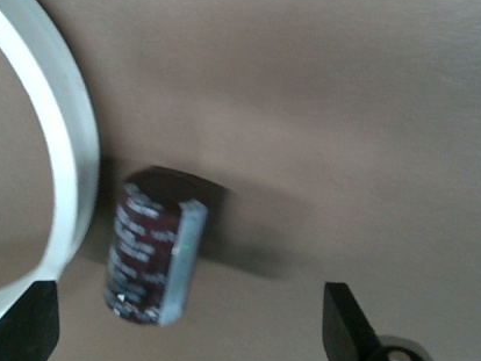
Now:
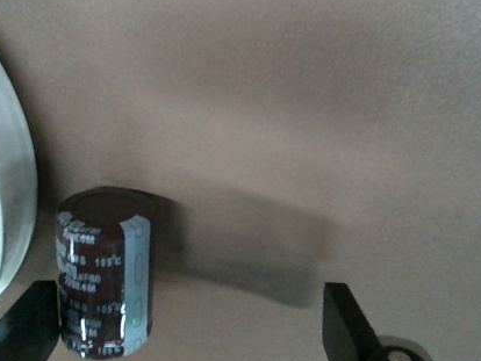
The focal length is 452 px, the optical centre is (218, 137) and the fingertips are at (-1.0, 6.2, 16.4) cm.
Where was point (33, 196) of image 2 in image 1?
[95, 179]
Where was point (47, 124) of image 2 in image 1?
[109, 111]
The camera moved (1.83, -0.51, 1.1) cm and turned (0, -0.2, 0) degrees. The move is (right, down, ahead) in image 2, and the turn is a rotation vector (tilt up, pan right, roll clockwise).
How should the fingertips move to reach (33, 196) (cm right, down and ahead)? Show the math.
In image 1: (95, 179)
Lens distortion: small
With the camera's turn undone = (95, 179) rotated by (0, 0.2, 0) degrees = (97, 179)
Disparity in x = 97 - 33 = 64 px
Pixels from centre = 97 - 218 = -121 px
Depth = (focal length × move right - pixels from centre × move ahead) / disparity = (452 × 1.83 - (-121) × 1.1) / 64 = (827.16 - (-133.1)) / 64 = 960.26 / 64 = 15.0 cm
Right of the camera = (x - centre x) × depth / focal length = (33 - 218) × 15.0 / 452 = -6.1 cm
Down from the camera = (y - centre y) × depth / focal length = (196 - 137) × 15.0 / 452 = 2.0 cm
From the fingertips = (right, down, depth) - fingertips = (-6.1, 2.0, 15.0) - (-1.0, 6.2, 16.4) = (-5.1, -4.2, -1.4) cm
Between the fingers? no
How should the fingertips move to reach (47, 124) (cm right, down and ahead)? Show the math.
In image 1: (109, 111)
Lens distortion: small
With the camera's turn undone = (109, 111) rotated by (0, 0.2, 0) degrees = (111, 111)
Disparity in x = 111 - 47 = 64 px
Pixels from centre = 111 - 218 = -107 px
Depth = (focal length × move right - pixels from centre × move ahead) / disparity = (452 × 1.83 - (-107) × 1.1) / 64 = (827.16 - (-117.7)) / 64 = 944.86 / 64 = 14.8 cm
Right of the camera = (x - centre x) × depth / focal length = (47 - 218) × 14.8 / 452 = -5.6 cm
Down from the camera = (y - centre y) × depth / focal length = (124 - 137) × 14.8 / 452 = -0.4 cm
From the fingertips = (right, down, depth) - fingertips = (-5.6, -0.4, 14.8) - (-1.0, 6.2, 16.4) = (-4.6, -6.6, -1.6) cm
Between the fingers? no
